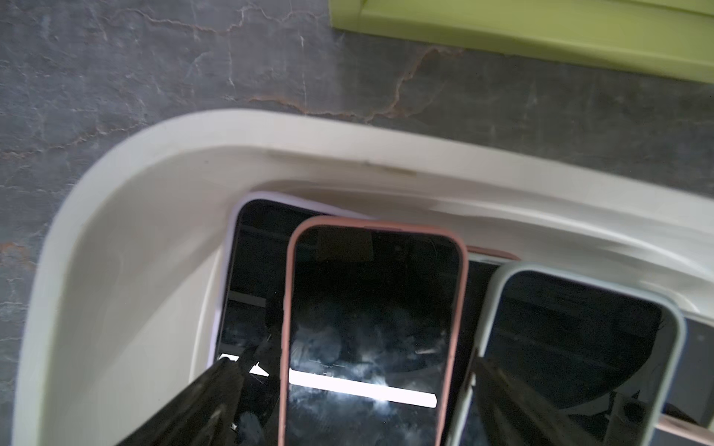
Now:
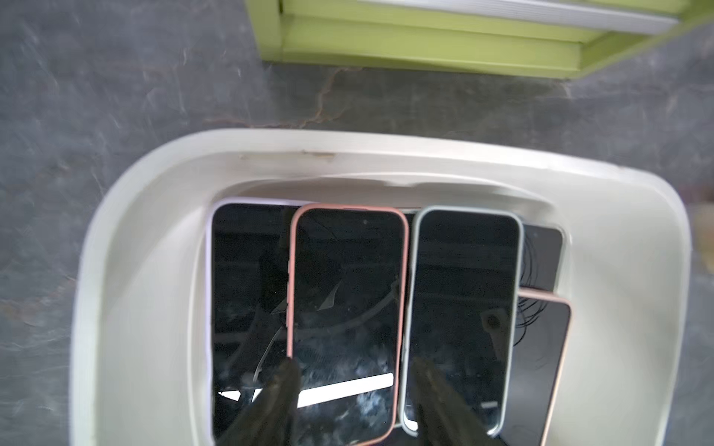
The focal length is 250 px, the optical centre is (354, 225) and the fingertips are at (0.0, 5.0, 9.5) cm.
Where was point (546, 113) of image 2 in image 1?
out of view
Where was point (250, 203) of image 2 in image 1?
[286, 203]
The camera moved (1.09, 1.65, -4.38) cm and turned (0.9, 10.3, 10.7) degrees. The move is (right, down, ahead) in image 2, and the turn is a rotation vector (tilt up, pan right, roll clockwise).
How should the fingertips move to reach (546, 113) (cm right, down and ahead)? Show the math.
Same point in image 1: out of view, so can't triangulate
Estimated depth ~ 22.7 cm
Right of the camera ~ 17.5 cm
Down from the camera ~ -9.6 cm
Offset = (right, down, depth) - fingertips = (17.5, -9.6, 22.7) - (0.0, 5.0, 9.5) = (17.5, -14.6, 13.2) cm
Would closing now pinch that exact spot? no
